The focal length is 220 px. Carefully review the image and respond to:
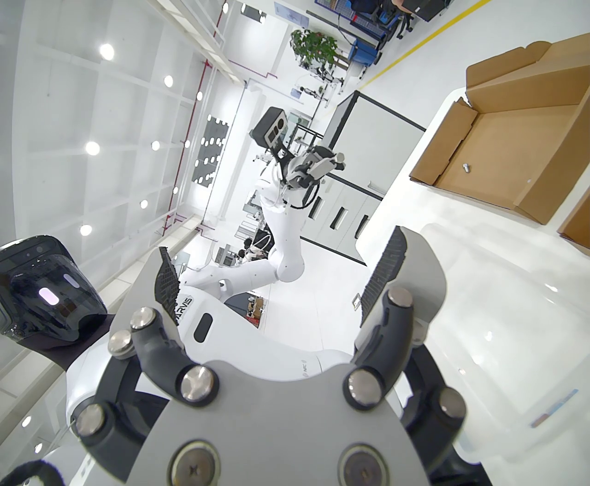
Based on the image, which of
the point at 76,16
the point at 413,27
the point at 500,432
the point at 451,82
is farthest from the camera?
the point at 413,27

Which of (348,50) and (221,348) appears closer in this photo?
(221,348)

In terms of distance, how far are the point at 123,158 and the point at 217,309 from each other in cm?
460.9

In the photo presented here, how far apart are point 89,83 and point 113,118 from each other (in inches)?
24.31

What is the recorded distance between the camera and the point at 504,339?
11.69 inches

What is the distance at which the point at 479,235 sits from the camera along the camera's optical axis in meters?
0.398

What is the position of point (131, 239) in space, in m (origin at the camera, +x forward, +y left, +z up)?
(4.835, 3.400, -0.007)

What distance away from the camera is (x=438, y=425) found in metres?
0.062

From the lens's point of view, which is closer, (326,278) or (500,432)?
(500,432)

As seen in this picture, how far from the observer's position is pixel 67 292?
1.318ft

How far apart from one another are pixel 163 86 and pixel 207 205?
289.5cm

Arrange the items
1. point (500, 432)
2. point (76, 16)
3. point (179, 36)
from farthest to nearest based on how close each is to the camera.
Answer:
1. point (179, 36)
2. point (76, 16)
3. point (500, 432)

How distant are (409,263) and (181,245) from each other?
6647 mm

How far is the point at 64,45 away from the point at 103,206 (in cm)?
238.9

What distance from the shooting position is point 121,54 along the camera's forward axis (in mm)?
2968

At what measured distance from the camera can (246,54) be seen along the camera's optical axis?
16.605 feet

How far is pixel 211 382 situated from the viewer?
0.185ft

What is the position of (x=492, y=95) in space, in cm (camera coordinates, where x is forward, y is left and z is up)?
(42.9, -44.8, 31.0)

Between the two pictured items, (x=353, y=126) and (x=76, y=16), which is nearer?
(x=353, y=126)

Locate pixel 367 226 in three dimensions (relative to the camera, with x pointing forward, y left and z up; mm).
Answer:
(859, -319, 46)

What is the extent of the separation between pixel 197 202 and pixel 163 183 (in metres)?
1.091

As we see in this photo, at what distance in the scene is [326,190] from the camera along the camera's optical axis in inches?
45.26

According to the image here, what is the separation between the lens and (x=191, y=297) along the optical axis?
0.449 metres
